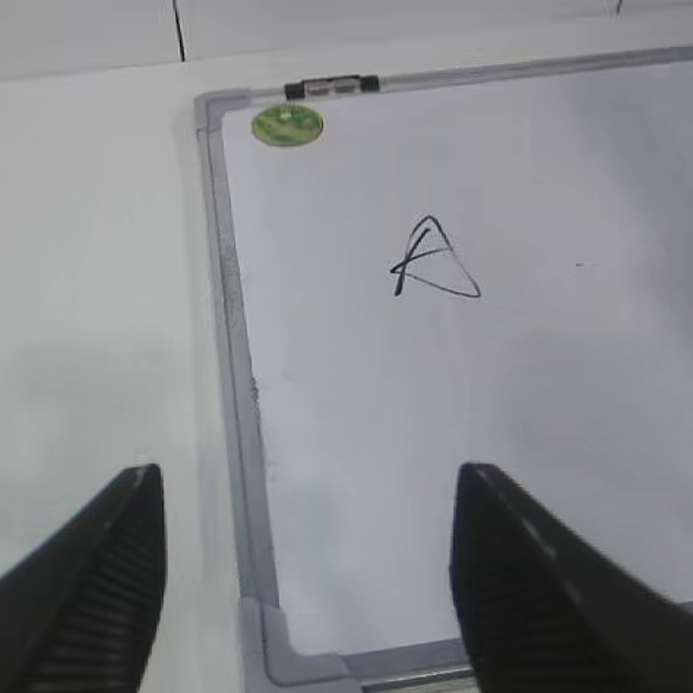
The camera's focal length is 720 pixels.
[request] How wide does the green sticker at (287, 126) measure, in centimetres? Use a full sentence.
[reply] A gripper closing on the green sticker at (287, 126) needs an opening of about 4.4 centimetres.
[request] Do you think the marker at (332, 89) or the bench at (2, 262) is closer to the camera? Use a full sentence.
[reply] In the depth comparison of the marker at (332, 89) and the bench at (2, 262), the closer one is the bench.
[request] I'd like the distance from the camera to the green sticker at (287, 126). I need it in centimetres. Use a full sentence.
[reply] Looking through the camera, the green sticker at (287, 126) is about 44.1 centimetres away.
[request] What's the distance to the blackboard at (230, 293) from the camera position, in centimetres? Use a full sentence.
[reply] From where the picture was taken, the blackboard at (230, 293) is about 36.9 centimetres away.
